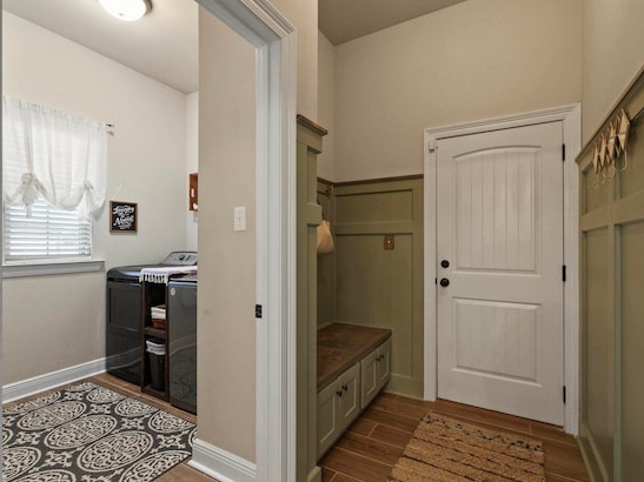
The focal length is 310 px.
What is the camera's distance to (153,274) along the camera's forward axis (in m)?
2.44

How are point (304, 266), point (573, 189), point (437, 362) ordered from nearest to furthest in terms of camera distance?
point (304, 266) → point (573, 189) → point (437, 362)

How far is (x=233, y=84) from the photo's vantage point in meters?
1.56

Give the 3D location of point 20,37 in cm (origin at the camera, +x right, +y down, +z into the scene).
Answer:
(-227, -155, 242)

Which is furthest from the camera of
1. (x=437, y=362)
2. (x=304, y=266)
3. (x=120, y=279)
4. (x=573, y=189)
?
(x=120, y=279)

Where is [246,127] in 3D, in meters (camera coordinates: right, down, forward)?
(-0.36, -0.55, 1.49)

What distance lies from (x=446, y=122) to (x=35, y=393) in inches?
150

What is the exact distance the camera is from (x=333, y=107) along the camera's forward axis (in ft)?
9.19

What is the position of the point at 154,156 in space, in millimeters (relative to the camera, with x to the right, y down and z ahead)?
(-1739, -883, 3286)

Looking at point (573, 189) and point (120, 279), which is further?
point (120, 279)

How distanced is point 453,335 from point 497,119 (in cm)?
161

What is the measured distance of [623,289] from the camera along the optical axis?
109cm

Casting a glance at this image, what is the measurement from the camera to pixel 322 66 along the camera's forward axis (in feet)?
8.69

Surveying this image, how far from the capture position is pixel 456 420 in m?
2.05

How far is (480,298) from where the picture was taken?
2.19 m

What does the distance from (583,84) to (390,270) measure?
5.84 ft

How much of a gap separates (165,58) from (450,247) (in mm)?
3055

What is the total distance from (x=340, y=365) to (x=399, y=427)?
0.67m

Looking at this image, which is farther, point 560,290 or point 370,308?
point 370,308

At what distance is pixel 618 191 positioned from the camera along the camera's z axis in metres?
1.11

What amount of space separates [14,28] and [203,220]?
233 centimetres

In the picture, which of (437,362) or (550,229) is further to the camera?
(437,362)

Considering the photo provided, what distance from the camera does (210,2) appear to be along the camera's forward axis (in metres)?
1.08
